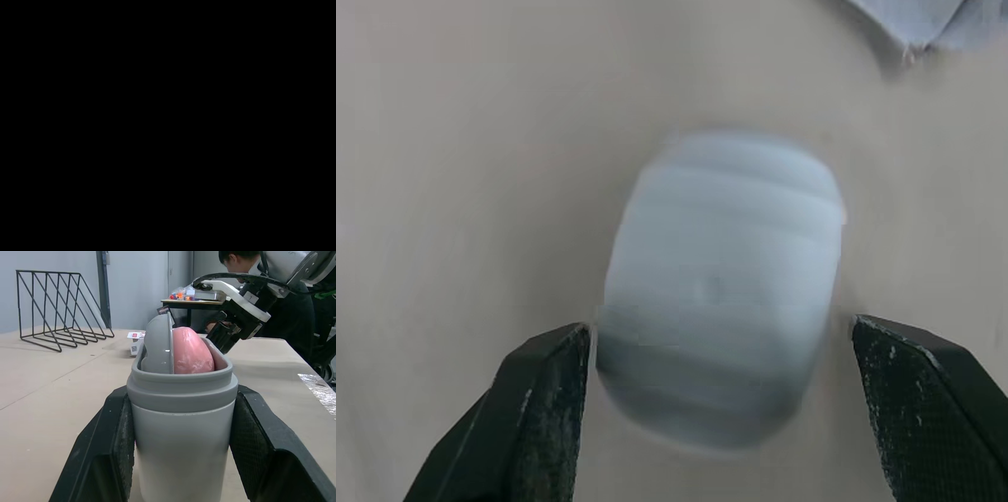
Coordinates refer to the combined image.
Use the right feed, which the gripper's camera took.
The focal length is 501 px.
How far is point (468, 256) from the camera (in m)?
0.123
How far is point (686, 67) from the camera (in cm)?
12.3
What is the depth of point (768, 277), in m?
0.086
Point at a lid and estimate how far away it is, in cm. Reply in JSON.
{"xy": [718, 304], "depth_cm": 8.7}
